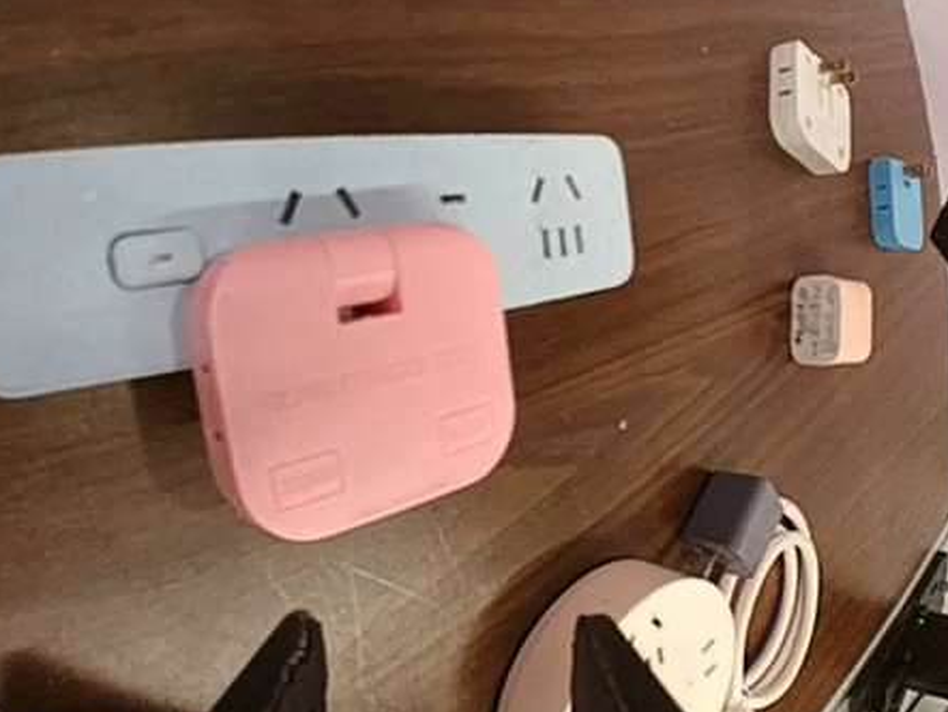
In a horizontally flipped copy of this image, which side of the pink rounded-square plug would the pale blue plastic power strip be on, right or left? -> right
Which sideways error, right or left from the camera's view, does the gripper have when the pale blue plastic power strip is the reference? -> right
